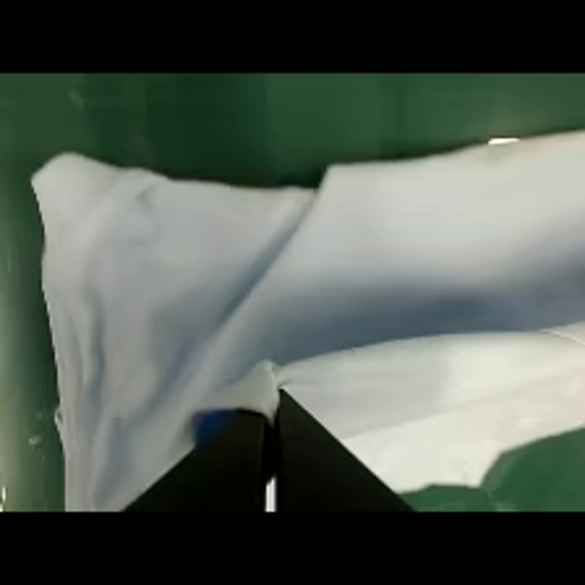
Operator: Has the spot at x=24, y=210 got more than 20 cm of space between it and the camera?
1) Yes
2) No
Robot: 1) Yes
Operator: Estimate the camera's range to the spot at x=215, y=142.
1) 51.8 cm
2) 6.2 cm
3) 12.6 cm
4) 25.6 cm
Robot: 4) 25.6 cm
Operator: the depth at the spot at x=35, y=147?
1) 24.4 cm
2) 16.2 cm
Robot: 1) 24.4 cm
